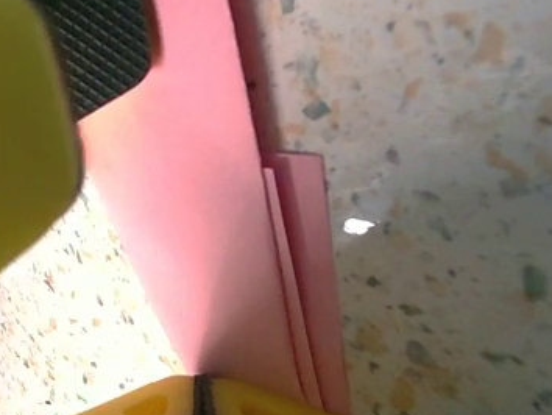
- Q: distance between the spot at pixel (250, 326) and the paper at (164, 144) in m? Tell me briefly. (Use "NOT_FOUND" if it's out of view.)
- It comes to 0.028 metres.
